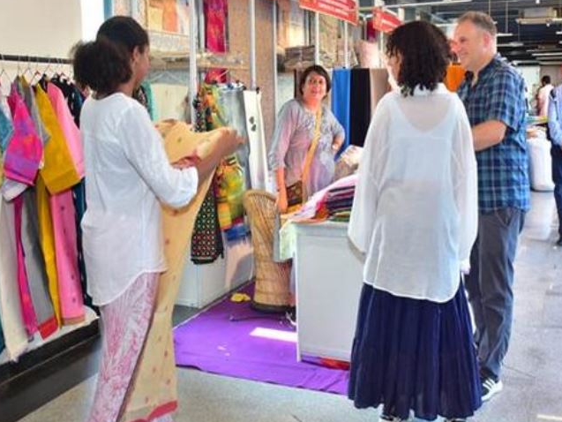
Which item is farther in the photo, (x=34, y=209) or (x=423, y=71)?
(x=34, y=209)

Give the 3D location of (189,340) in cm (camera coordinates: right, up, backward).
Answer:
(-50, -70, -382)

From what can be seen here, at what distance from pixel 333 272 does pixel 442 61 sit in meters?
1.21

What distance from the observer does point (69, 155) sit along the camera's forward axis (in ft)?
9.64

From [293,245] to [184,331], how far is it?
2.71 feet

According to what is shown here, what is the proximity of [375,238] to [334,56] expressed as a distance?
5.64 m

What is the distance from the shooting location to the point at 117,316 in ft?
7.20

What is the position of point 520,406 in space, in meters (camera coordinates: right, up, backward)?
(0.99, -0.81, -2.91)

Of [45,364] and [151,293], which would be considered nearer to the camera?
[151,293]

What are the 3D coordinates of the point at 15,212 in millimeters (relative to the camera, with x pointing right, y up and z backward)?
(-1110, -5, -2935)

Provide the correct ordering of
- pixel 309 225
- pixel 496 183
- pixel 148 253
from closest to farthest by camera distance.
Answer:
pixel 148 253 → pixel 496 183 → pixel 309 225

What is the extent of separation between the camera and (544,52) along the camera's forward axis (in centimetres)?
2761

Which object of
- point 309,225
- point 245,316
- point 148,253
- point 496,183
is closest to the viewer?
point 148,253

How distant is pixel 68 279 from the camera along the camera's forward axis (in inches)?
119

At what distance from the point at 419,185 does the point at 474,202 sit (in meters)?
0.24

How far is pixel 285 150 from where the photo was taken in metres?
4.09

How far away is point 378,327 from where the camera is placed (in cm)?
248

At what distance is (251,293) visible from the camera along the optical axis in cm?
472

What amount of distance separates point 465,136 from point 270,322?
2.08m

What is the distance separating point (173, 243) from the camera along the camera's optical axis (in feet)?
7.65

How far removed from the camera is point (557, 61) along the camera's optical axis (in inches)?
1294

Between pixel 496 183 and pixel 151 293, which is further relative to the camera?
pixel 496 183

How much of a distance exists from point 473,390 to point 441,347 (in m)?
0.20
